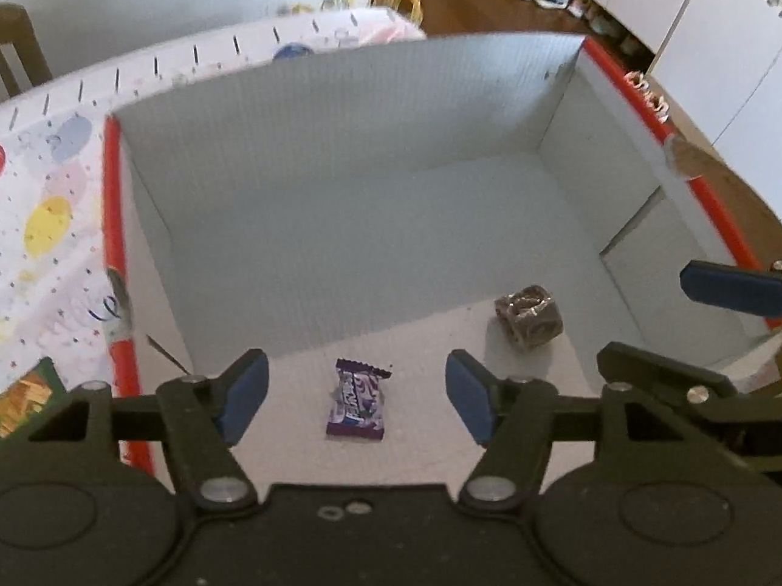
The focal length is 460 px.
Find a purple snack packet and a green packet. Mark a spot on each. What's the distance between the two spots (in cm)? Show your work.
Purple snack packet: pixel (357, 412), depth ≈ 21.7 cm
Green packet: pixel (40, 387), depth ≈ 20.8 cm
Offset in the image plane ≈ 18.6 cm
Depth offset = 21.7 - 20.8 = 0.9 cm
Distance = sqrt(offset in the image plane^2 + depth offset^2) = sqrt(18.6^2 + 0.9^2) = 18.6 cm
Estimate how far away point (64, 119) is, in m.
0.316
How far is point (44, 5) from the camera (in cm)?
70.7
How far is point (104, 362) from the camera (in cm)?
22.7
